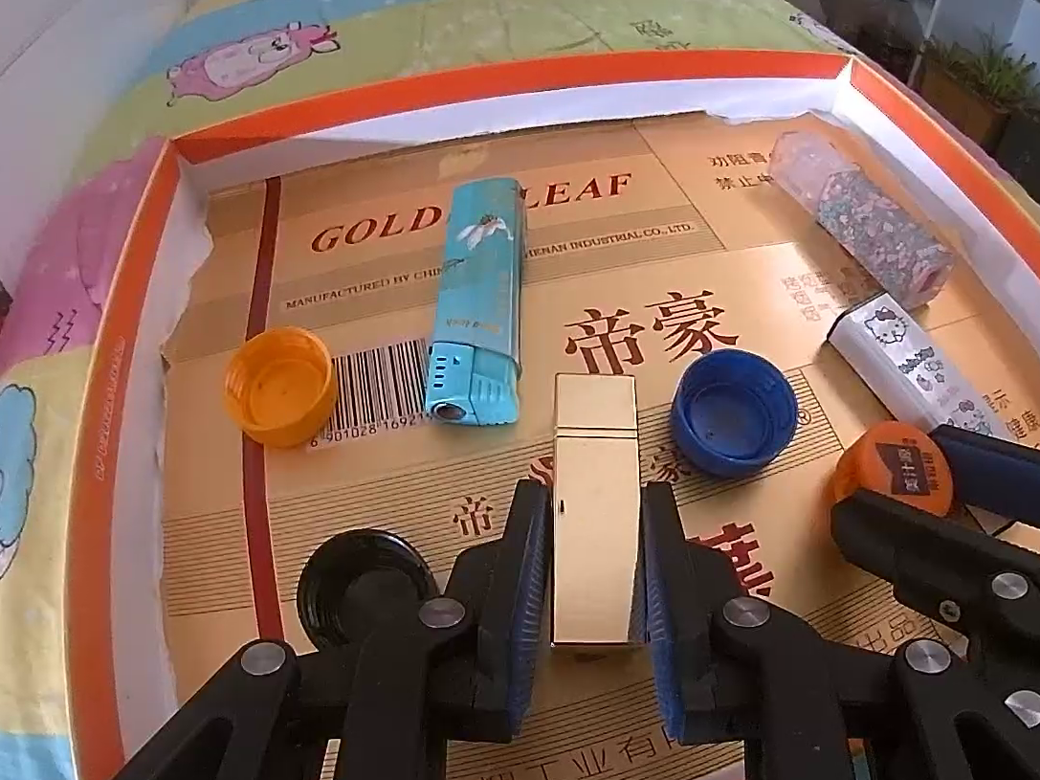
<question>To swap the places of the black cap at x=363, y=585 and the gold lighter at x=596, y=456, which way in the image must the black cap at x=363, y=585 move, right or left?</question>
<answer>Right.</answer>
<question>A scan reads the image's pixels row by row starting from the top. Which does it reach first, the black cap at x=363, y=585 or the blue cap at x=733, y=412?</question>
<answer>The blue cap.</answer>
<question>If someone behind the camera can't find the teal lighter at x=477, y=303, should I say check to the right or left of the yellow-orange cap at x=280, y=384?</question>
<answer>Right.</answer>
<question>With a dark bar growing down from the image's top, would the teal lighter at x=477, y=303 stay uncovered longer than the gold lighter at x=596, y=456?</question>
<answer>No.</answer>
<question>In a vertically flipped version of this photo, is the yellow-orange cap at x=280, y=384 on the left or right?</question>
<answer>Left.</answer>
<question>Should a gripper that must stay clear of the teal lighter at x=477, y=303 avoid moving left from the blue cap at x=733, y=412, as seen by the camera?</question>
<answer>Yes.</answer>
